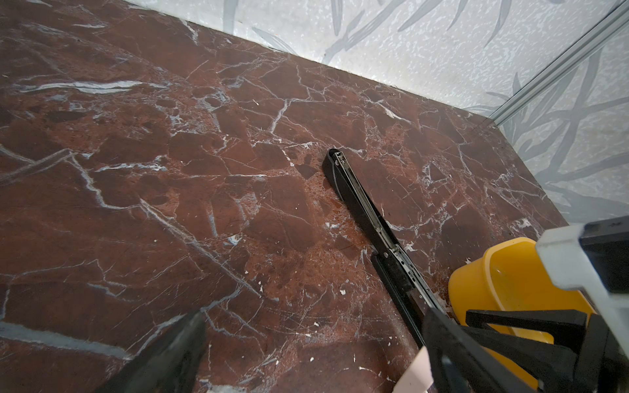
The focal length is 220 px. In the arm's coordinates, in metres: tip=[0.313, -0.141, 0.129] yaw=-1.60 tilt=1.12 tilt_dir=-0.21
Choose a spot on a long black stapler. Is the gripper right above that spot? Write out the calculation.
Long black stapler: at (360, 207)
Spot straight below the gripper: (260, 343)
Offset right in the image ~ 0.097 m
Offset up in the image ~ 0.130 m
Image right, in the arm's axes = (cos(yaw), sin(yaw)) = (cos(-1.60), sin(-1.60)) = (-0.029, -1.000)
Image up, in the arm's axes = (-sin(yaw), cos(yaw)) = (1.000, -0.029)
Move = offset right * image right + offset up * image up = 0.097 * (-0.029, -1.000) + 0.130 * (1.000, -0.029) = (0.127, -0.101) m
Goal = tip + move = (0.313, -0.141) + (0.127, -0.101) = (0.440, -0.242) m
Distance to move = sqrt(0.127**2 + (-0.101)**2) = 0.162 m
Lined up (within 0.02 m)? 0.162 >= 0.02, so no
